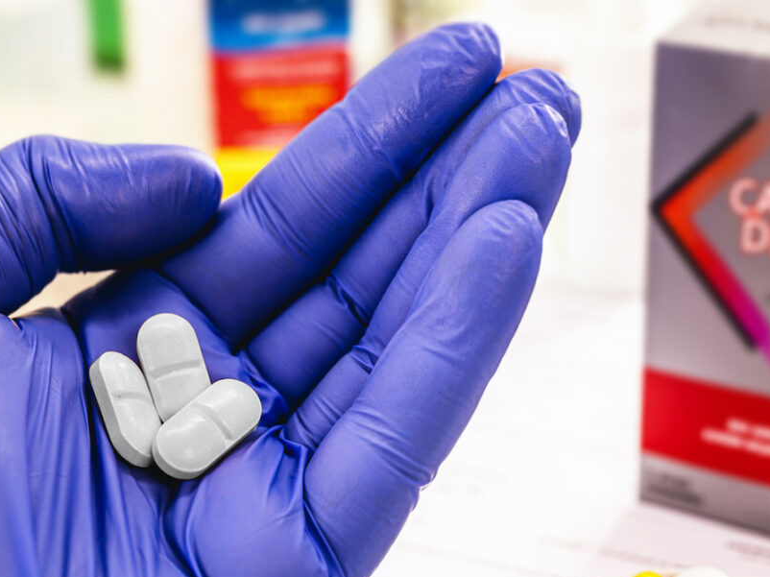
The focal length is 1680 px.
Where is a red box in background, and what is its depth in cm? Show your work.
Pixel: (276, 92)
Edges: (216, 117), (348, 62)
Apparent size = sqrt((348 - 216)^2 + (117 - 62)^2) = 143 px
Physical size: about 5.6 cm
Distance from the camera = focal length * physical size / apparent size = 1680 * 5.6 / 143 = 65.8 cm
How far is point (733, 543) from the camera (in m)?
0.51
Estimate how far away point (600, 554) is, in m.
0.50
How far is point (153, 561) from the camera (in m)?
0.39
